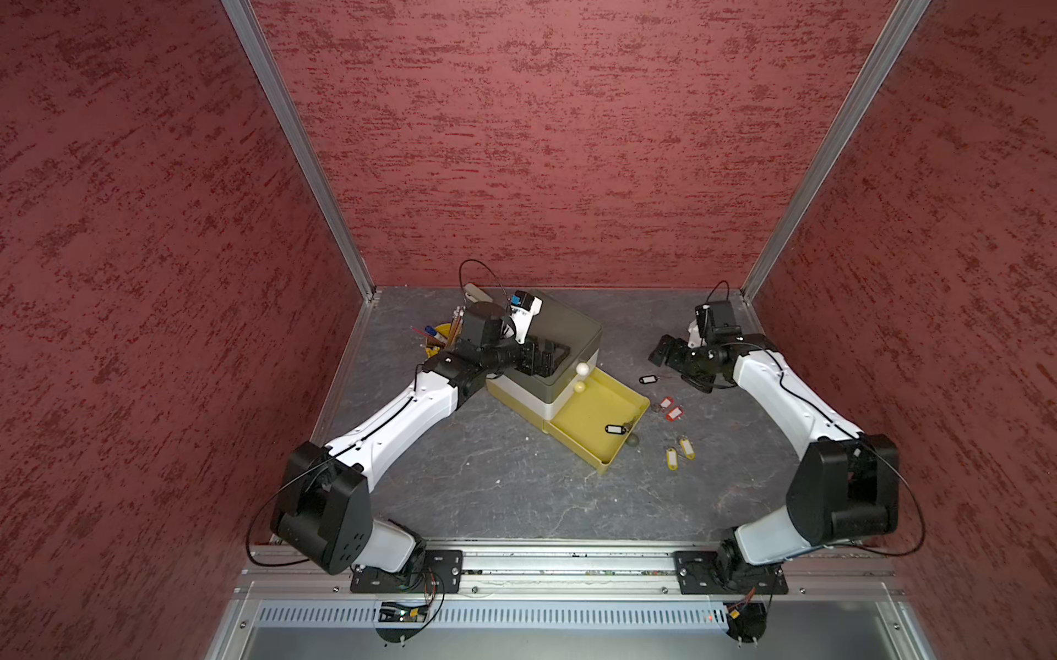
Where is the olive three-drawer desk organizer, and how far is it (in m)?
(538, 398), 0.829 m
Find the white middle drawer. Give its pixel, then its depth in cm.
(518, 390), 85.1 cm
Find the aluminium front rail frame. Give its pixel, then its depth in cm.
(505, 586), 74.4 cm
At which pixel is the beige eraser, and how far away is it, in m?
(472, 292), 1.184 m
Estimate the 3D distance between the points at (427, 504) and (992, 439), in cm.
97.0
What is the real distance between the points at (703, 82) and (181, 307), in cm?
102.6
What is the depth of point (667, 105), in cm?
85.0
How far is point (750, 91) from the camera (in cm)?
82.7
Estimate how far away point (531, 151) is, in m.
0.924
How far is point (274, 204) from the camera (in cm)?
83.5
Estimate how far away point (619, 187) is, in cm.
100.0
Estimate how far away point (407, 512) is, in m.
0.828
